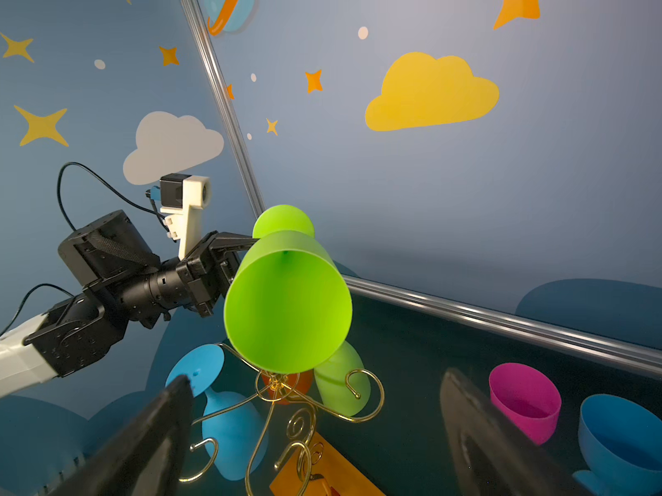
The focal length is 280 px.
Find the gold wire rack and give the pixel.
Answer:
(280, 387)

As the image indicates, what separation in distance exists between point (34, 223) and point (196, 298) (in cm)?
56.4

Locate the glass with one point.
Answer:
(286, 301)

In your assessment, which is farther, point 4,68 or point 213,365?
point 4,68

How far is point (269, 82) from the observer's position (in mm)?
719

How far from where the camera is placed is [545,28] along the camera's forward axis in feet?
1.359

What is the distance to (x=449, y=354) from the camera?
0.701 m

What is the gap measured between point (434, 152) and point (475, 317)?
0.380 m

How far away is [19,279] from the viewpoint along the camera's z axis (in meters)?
0.551

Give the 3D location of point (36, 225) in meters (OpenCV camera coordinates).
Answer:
(-0.641, -0.045, 0.557)

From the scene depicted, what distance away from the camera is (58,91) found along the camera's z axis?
54.9 cm

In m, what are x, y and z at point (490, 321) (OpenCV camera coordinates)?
(0.363, 0.156, 0.686)

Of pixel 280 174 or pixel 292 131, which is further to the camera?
pixel 280 174

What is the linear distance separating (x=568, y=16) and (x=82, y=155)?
94.5 centimetres

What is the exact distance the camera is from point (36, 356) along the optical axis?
29.2 cm

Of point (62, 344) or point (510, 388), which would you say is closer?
point (62, 344)

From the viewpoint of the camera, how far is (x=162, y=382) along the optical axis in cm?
82.9

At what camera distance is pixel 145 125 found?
2.272 feet

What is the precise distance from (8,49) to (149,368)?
767 mm
